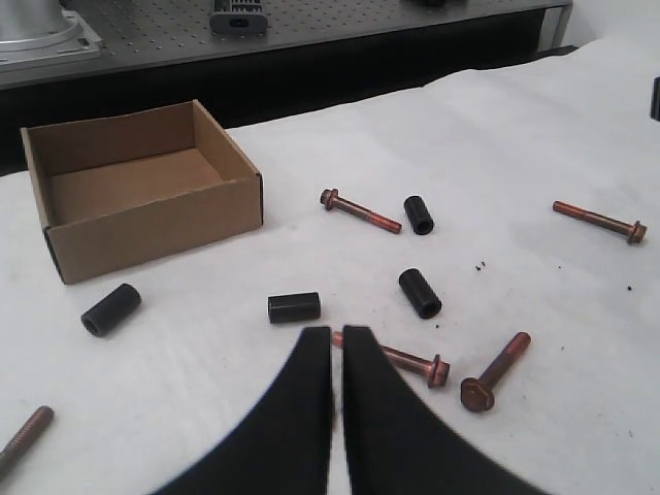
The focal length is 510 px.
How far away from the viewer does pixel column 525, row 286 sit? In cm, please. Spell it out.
thirty-seven centimetres
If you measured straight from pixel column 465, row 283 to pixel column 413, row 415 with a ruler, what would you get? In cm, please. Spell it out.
thirty-one centimetres
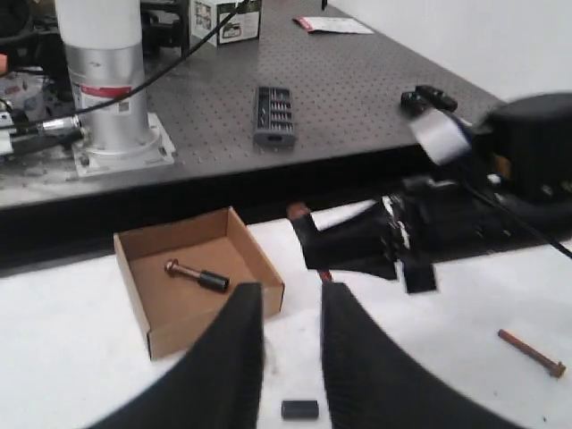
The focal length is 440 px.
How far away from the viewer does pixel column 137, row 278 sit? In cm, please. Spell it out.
fifty-three centimetres
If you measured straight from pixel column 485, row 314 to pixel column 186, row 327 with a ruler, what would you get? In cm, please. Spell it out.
thirty-six centimetres
